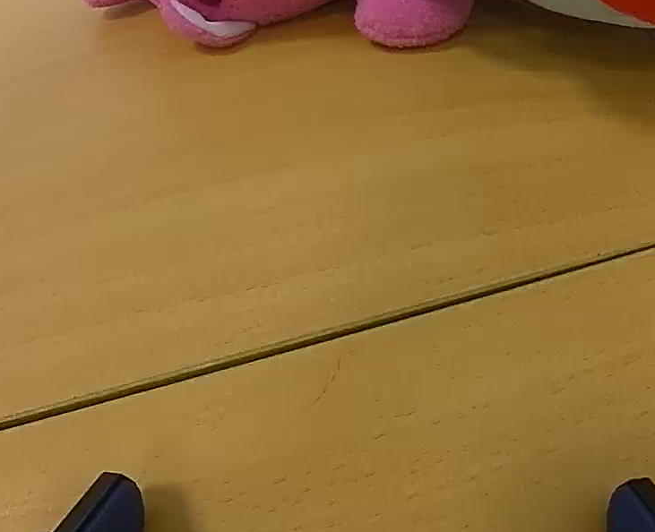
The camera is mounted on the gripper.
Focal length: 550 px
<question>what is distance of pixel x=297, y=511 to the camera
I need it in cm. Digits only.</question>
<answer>11.0</answer>
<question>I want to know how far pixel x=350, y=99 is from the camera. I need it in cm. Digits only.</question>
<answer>21.4</answer>
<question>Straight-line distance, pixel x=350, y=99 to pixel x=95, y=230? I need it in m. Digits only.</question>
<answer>0.110</answer>
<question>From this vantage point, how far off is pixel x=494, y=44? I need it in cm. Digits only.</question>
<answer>24.7</answer>
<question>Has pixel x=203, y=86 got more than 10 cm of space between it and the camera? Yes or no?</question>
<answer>Yes</answer>
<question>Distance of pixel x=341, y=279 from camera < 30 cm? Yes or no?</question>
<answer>Yes</answer>
